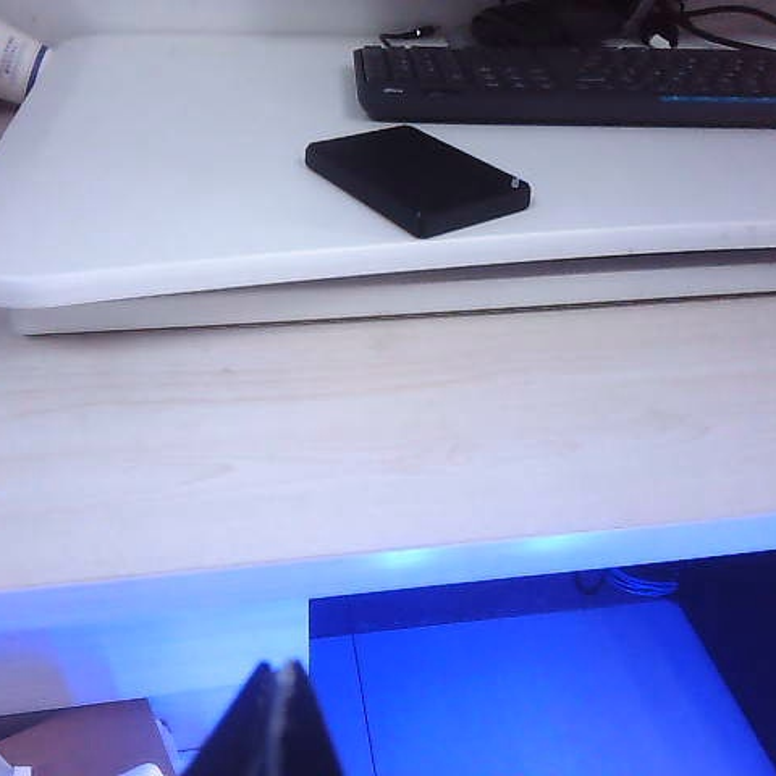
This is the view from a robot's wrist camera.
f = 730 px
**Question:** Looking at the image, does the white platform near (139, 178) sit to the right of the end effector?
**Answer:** nope

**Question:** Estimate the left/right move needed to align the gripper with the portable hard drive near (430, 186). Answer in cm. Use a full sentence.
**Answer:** Relative to the jaws, the side-to-side position of the portable hard drive near (430, 186) is 4.7 centimeters right.

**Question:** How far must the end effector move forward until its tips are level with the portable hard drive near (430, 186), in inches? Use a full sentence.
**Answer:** The fingertips would draw even with the portable hard drive near (430, 186) after a forward move of 13.5 inches.

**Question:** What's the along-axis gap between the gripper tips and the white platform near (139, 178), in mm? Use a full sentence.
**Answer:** Depth-wise, along the approach, the white platform near (139, 178) lies in front of the fingers by 368 millimeters.

